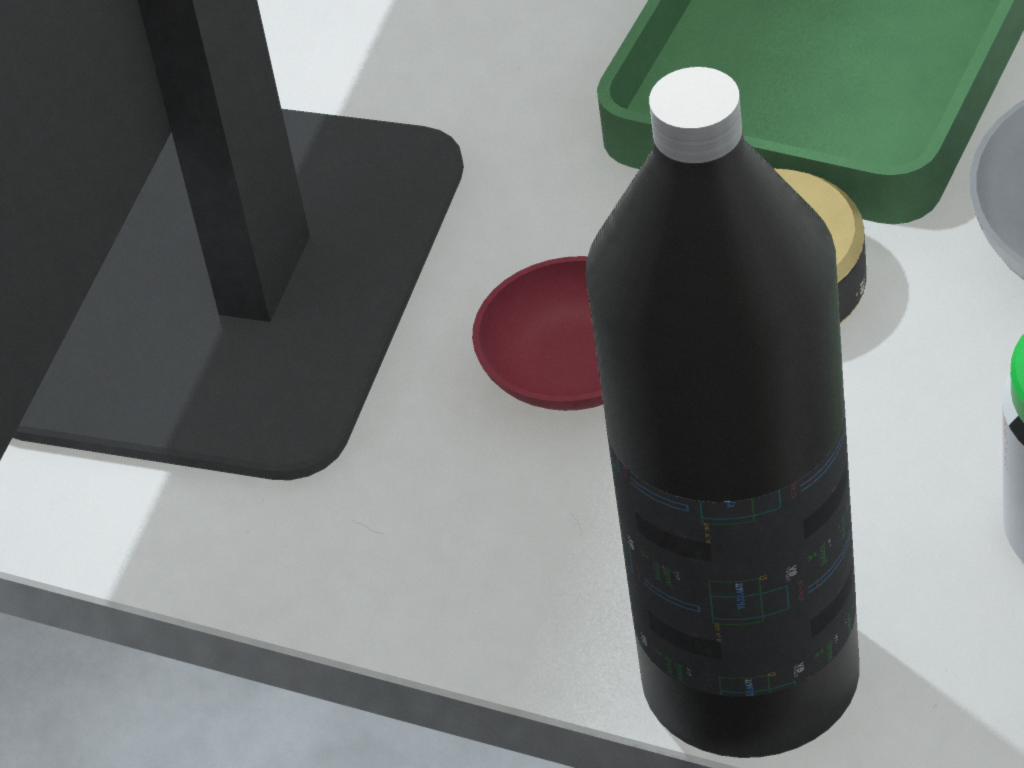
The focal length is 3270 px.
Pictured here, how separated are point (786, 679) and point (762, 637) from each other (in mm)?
30

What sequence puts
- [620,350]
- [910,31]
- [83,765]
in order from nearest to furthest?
[620,350] → [910,31] → [83,765]

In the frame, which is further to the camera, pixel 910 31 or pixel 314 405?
pixel 910 31

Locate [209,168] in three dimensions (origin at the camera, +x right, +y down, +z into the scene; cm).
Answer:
(-13.0, -9.2, 139.9)

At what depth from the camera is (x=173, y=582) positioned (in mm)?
1380

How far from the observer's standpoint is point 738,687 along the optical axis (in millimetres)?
1251

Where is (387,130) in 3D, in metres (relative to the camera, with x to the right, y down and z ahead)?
(-0.059, -0.120, 1.542)

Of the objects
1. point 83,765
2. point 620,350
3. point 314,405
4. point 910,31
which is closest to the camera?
point 620,350

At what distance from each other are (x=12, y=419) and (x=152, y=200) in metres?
0.27

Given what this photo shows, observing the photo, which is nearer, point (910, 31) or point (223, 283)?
point (223, 283)

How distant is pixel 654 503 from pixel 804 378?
0.08 meters

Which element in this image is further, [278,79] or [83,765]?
[83,765]

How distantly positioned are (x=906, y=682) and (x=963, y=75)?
0.33 metres

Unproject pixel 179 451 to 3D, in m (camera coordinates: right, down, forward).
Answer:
(-0.144, 0.029, 1.417)

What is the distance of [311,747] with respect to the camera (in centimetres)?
228.4

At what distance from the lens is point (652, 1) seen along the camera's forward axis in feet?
5.09

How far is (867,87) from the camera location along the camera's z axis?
60.41 inches

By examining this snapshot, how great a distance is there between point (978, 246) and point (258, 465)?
33.6 cm

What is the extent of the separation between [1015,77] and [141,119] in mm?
428

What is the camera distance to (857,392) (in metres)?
1.41

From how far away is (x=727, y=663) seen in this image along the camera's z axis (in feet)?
4.07

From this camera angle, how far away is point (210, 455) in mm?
1413

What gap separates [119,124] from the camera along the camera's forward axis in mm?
1339
